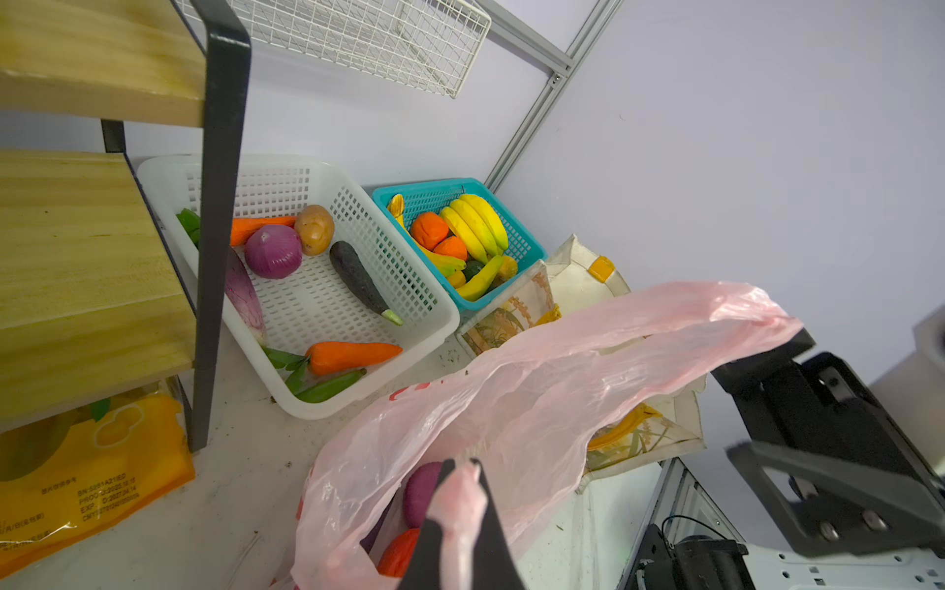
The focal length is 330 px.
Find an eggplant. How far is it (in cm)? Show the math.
Position in the image: (342, 254)
Endpoints: (334, 244), (383, 316)
Span in pixels = sqrt((383 - 334)^2 + (316 - 244)^2) = 87 px
Real span: about 13.2 cm
Distance from the camera = focal length * real span / span in pixels = 330 * 13.2 / 87 = 50.1 cm
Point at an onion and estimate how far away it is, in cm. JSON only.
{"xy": [273, 247], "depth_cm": 44.0}
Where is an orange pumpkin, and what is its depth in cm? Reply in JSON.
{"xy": [428, 230], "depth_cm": 66.2}
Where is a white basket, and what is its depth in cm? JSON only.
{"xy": [313, 312], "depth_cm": 47.9}
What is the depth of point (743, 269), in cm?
60.2
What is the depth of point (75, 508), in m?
0.232
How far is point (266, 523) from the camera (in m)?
0.325
